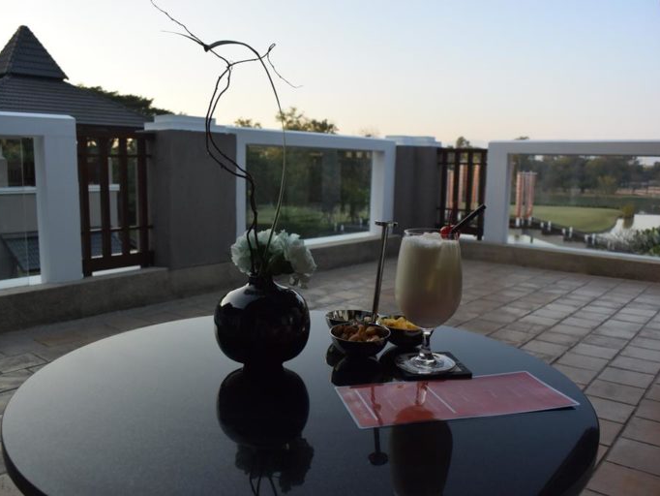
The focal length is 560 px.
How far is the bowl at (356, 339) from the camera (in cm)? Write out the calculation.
Edges: (329, 335), (389, 335)
Physical size ≈ 8.5 cm
Size in pixels = 389 - 329 = 60 px
Distance = focal length × physical size / size in pixels = 560 × 8.5 / 60 = 79.3 cm
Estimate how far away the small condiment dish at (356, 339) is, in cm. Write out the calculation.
Edges: (329, 334), (390, 334)
Physical size ≈ 8.6 cm
Size in pixels = 390 - 329 = 61 px
Distance = focal length × physical size / size in pixels = 560 × 8.6 / 61 = 79.0 cm
